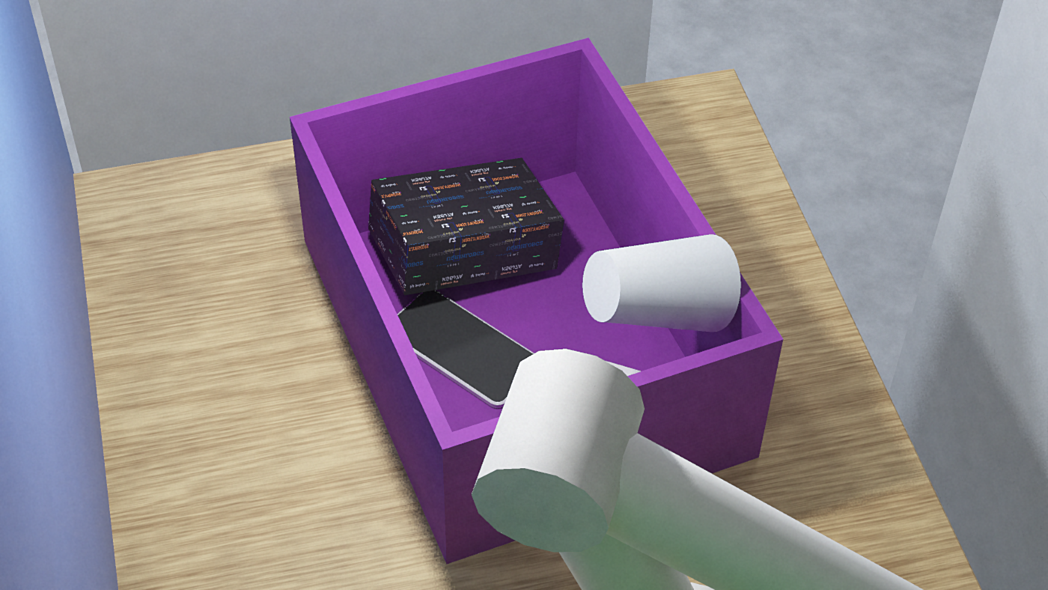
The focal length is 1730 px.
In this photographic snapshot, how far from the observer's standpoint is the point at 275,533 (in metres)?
1.495

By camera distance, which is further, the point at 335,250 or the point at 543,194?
the point at 543,194

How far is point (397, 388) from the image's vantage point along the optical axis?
4.782 feet

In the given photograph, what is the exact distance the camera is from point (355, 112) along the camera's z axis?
62.82 inches

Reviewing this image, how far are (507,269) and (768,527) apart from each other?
0.550m

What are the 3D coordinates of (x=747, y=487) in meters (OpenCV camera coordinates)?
(0.198, 0.171, 1.533)

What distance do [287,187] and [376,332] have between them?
34.0 centimetres

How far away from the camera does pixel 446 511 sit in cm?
141.6

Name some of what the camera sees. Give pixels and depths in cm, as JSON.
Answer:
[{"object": "box", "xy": [464, 225], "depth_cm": 161.2}]

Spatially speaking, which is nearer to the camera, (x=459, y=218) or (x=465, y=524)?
(x=465, y=524)

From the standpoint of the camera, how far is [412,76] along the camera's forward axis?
2201 mm

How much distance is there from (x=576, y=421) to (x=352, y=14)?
111.7cm

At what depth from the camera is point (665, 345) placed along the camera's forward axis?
5.355ft

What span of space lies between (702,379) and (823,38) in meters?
2.004

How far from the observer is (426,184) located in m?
1.656

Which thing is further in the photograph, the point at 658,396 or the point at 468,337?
the point at 468,337

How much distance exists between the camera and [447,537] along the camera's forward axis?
4.747ft

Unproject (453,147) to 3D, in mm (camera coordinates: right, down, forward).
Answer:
(-69, -144, 1681)
